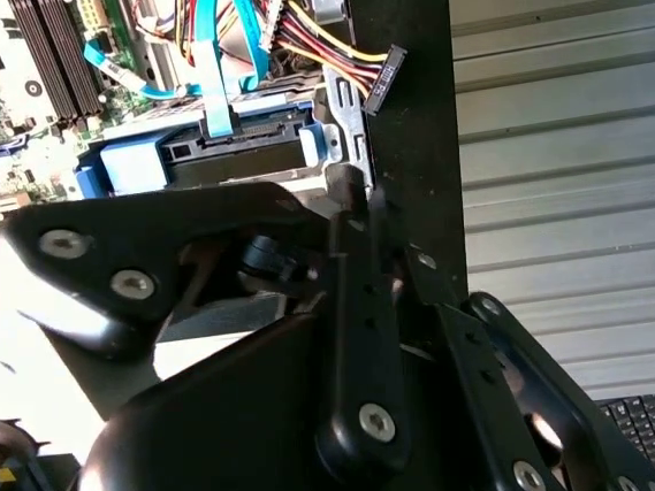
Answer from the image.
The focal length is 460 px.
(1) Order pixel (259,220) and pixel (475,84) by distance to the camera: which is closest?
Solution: pixel (259,220)
